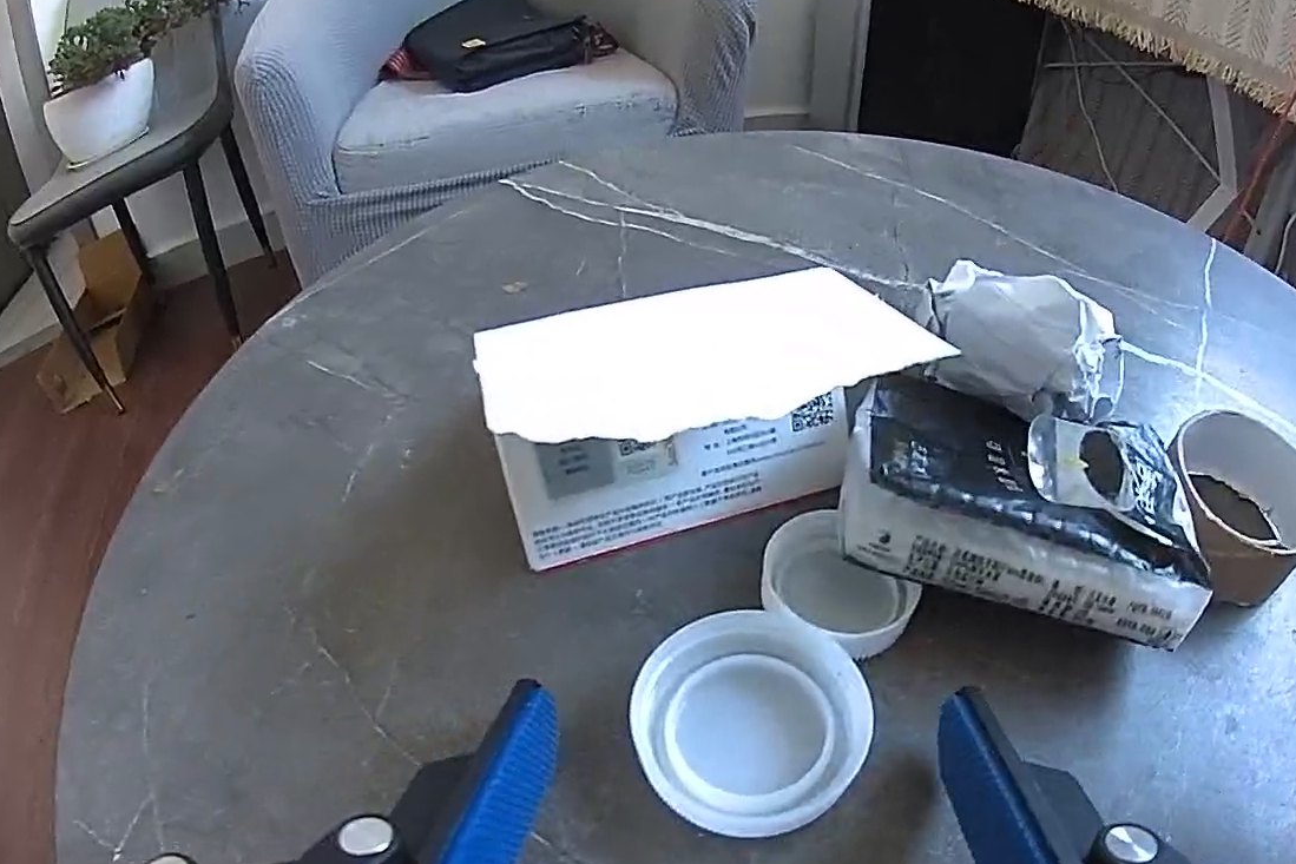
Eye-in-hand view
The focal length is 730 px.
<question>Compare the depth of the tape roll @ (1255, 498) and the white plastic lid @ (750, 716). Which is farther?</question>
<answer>tape roll</answer>
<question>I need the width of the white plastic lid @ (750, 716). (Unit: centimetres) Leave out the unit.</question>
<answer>4.0</answer>
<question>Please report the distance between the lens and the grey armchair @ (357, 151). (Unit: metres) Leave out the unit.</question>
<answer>0.768</answer>
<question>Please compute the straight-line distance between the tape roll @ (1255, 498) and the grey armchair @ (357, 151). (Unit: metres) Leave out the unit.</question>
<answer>0.997</answer>
